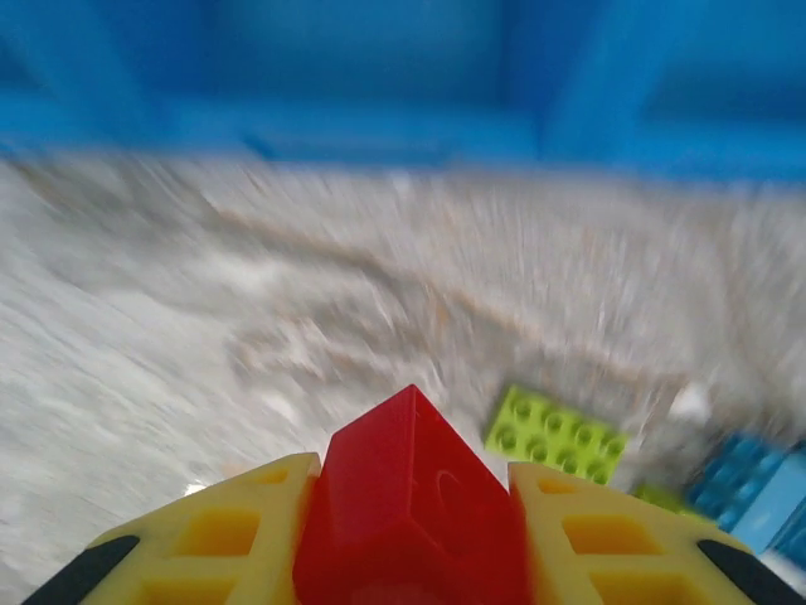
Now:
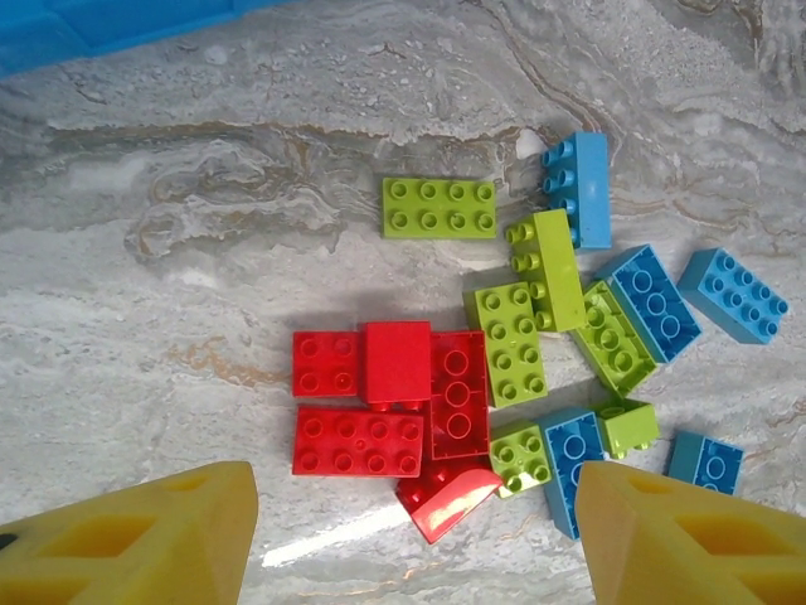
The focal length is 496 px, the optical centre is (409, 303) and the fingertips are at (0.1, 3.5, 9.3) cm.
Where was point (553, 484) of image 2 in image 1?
out of view
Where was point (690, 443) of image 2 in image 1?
out of view
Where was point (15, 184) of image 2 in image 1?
[147, 244]
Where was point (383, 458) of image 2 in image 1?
out of view
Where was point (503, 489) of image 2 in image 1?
out of view
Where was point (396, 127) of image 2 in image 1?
[552, 326]
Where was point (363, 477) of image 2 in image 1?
out of view
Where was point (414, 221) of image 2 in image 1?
[523, 447]
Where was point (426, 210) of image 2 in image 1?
[542, 441]
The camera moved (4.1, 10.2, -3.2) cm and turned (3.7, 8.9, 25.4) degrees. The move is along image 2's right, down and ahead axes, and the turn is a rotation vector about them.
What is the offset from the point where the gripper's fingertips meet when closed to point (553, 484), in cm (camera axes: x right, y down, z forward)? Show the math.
Same point in image 1: out of view, so can't triangulate
Depth ≈ 26.9 cm
Right of the camera = (x - centre x) · depth / focal length = (553 - 409) · 26.9 / 496 = 7.8 cm
Down from the camera = (y - centre y) · depth / focal length = (484 - 303) · 26.9 / 496 = 9.8 cm
Offset = (right, down, depth) - fingertips = (7.8, 9.8, 26.9) - (0.1, 3.5, 9.3) = (7.7, 6.3, 17.6) cm
Would closing now pinch that exact spot? no
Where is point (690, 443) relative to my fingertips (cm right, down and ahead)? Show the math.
Same point in image 1: out of view, so can't triangulate
Depth ≈ 29.5 cm
Right of the camera ≈ 17.0 cm
Down from the camera ≈ 8.4 cm
Offset = (right, down, depth) - fingertips = (17.0, 8.4, 29.5) - (0.1, 3.5, 9.3) = (16.9, 4.9, 20.2) cm
Would closing now pinch that exact spot? no
